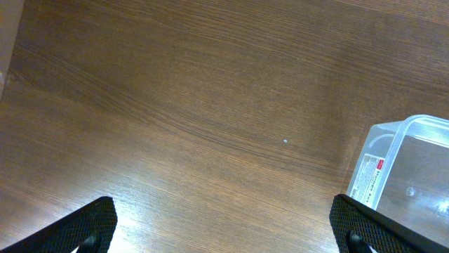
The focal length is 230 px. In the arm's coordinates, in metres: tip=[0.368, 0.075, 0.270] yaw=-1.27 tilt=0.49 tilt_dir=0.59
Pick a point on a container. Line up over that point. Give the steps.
Container: at (400, 180)
Where the gripper would land: (250, 149)
Error right in the image ≈ 0.227 m
Error up in the image ≈ -0.040 m
Image right, in the arm's axes = (cos(yaw), sin(yaw)) = (cos(-1.27), sin(-1.27)) = (0.296, -0.955)
Image up, in the arm's axes = (-sin(yaw), cos(yaw)) = (0.955, 0.296)
Move = error right × image right + error up × image up = 0.227 × (0.296, -0.955) + (-0.040) × (0.955, 0.296) = (0.029, -0.229) m
Target = tip + move = (0.368, 0.075) + (0.029, -0.229) = (0.397, -0.154) m
Length of the move = √(0.029² + (-0.229)²) = 0.231 m
Already lined up (within 0.02 m)? 0.231 ≥ 0.02, so no
